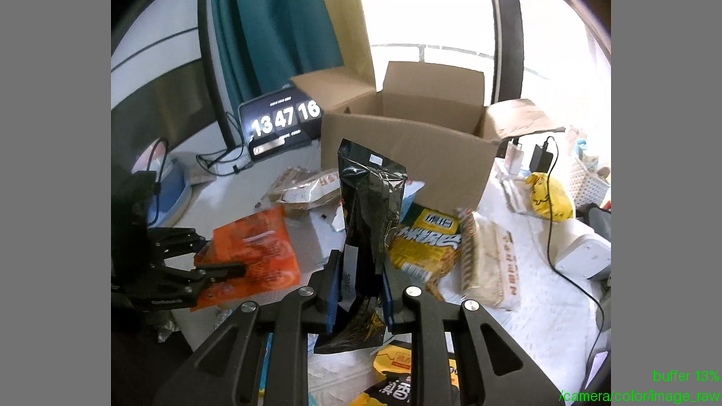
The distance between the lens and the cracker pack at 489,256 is one hundred seventy-three millimetres.
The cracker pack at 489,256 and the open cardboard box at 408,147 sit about one hundred seventy millimetres from each other.
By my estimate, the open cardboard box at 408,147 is two hundred thirty-nine millimetres from the camera.
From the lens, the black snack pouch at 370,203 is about ninety-seven millimetres away.
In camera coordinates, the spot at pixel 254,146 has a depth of four hundred thirty-seven millimetres.
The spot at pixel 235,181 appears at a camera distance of three hundred ninety-seven millimetres.
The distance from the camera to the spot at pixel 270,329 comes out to sixty-one millimetres.
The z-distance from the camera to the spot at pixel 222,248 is one hundred fifty-nine millimetres.
